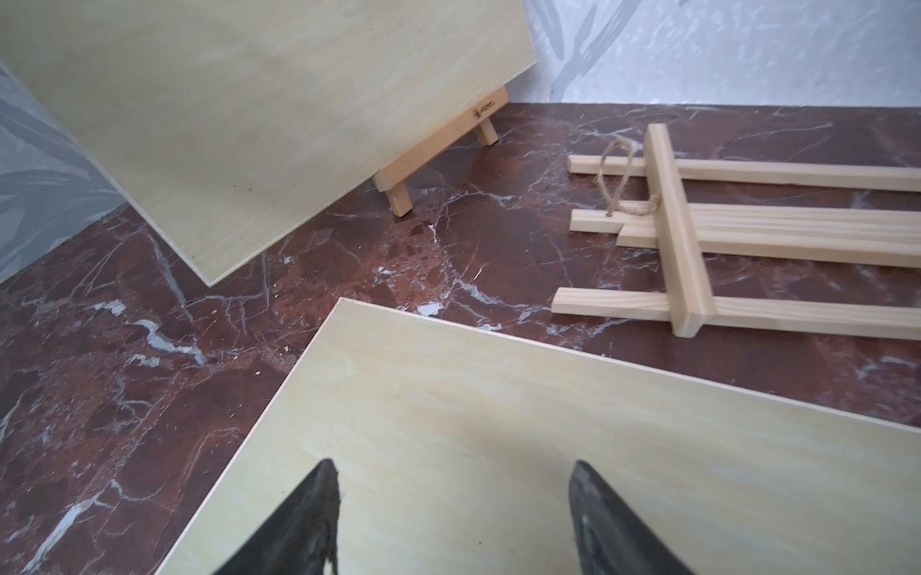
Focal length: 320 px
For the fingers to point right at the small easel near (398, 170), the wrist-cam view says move up.
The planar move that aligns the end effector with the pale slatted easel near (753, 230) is 8.9 inches right and 0.6 inches up.
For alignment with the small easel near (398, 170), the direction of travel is left.
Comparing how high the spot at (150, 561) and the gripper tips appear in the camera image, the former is lower.
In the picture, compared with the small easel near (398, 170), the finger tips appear lower.
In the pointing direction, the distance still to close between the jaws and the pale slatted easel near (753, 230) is 6.9 inches.
